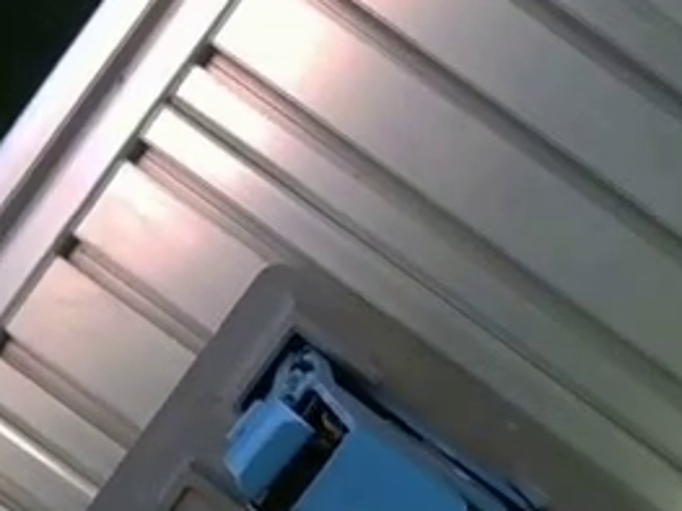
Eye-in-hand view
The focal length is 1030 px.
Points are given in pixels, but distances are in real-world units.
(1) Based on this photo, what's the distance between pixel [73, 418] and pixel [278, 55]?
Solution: 14.0 centimeters
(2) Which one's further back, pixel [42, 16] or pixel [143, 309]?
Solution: pixel [42, 16]
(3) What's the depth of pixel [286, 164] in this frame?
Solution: 34.6 centimeters
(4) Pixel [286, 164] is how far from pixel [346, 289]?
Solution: 4.6 centimeters
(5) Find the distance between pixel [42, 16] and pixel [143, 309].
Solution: 89.7 centimeters
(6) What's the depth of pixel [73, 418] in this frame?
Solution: 34.3 centimeters
